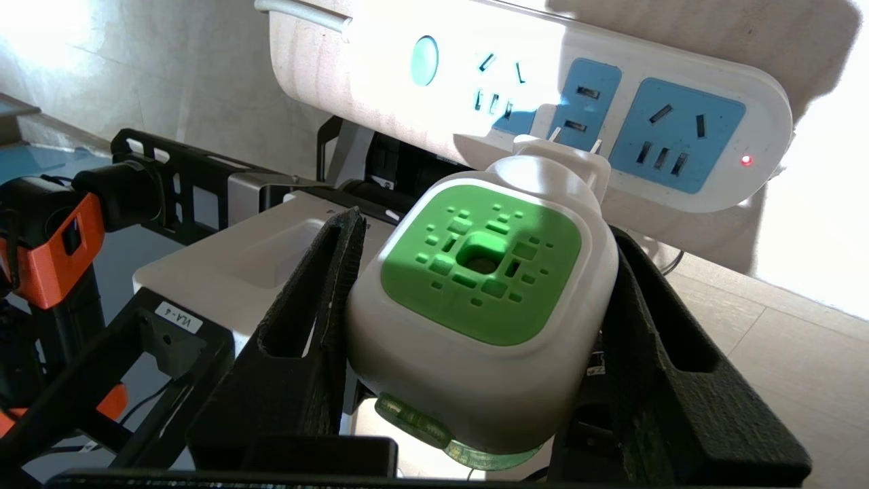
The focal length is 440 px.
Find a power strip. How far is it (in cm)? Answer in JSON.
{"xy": [523, 72], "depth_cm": 19.3}
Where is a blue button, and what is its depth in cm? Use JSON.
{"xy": [423, 63], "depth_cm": 21.0}
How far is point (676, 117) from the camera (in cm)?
17.6
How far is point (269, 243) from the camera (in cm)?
43.6
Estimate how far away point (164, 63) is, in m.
1.42
